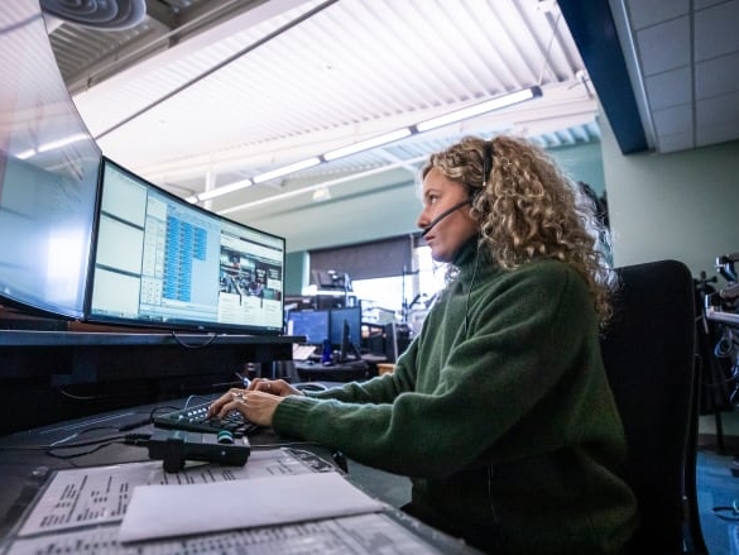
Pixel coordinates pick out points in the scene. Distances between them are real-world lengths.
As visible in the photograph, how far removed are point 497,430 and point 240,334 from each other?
0.97m

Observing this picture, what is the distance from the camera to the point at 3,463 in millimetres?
576

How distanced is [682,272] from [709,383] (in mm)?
2889

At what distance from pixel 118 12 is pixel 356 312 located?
236cm

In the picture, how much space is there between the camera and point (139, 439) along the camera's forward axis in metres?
0.65

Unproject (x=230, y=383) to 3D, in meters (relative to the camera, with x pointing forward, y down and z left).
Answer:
(1.48, 0.36, 0.48)

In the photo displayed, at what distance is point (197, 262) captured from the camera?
121 cm

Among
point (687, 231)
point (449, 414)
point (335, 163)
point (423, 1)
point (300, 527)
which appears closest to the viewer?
point (300, 527)

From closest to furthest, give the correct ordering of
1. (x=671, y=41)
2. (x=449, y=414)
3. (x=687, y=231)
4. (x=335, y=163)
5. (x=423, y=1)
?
1. (x=449, y=414)
2. (x=671, y=41)
3. (x=423, y=1)
4. (x=687, y=231)
5. (x=335, y=163)

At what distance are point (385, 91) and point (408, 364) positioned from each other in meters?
3.66

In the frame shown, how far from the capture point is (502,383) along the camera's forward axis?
25.2 inches

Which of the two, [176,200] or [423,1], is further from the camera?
[423,1]

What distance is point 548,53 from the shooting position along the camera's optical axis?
3.60 metres

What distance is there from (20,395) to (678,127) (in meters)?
4.33

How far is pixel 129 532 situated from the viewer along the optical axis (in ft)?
1.15

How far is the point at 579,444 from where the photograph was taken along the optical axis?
2.36 ft

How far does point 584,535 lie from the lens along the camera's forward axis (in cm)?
69

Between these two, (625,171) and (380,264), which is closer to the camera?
(625,171)

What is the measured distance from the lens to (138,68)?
3445mm

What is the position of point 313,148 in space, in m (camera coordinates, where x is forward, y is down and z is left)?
(5.11, -1.50, 0.65)

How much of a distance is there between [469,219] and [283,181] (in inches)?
284

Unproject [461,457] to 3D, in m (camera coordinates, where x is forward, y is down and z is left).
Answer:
(0.62, 0.25, -0.13)

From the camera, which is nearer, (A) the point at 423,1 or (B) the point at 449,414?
(B) the point at 449,414
